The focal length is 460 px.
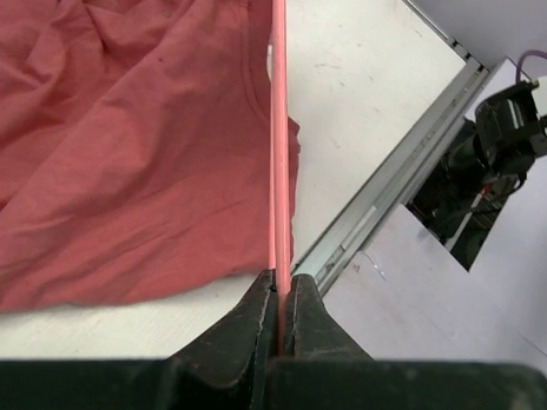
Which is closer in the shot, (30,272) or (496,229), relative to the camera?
(30,272)

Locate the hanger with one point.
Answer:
(278,120)

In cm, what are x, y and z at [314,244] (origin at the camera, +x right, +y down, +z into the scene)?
(4.4, 4.3, 49.5)

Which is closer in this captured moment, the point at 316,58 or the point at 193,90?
the point at 193,90

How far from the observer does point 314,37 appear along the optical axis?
0.622 m

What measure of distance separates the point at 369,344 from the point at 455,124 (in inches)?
14.05

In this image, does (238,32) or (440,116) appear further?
(440,116)

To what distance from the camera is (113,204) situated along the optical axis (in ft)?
1.310

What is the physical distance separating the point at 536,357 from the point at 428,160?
283mm

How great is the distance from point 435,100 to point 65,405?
69.3 centimetres

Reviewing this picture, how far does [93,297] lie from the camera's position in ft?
1.263

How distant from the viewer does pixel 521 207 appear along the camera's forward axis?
2.089 ft

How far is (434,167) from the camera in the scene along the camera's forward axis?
0.596 m

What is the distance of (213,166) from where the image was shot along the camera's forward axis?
0.441 m

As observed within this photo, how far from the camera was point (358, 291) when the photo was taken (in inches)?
19.08

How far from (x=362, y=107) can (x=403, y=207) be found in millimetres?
144

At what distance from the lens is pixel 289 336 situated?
0.302 ft

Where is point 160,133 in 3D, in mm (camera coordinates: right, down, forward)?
(-93, -59, 396)
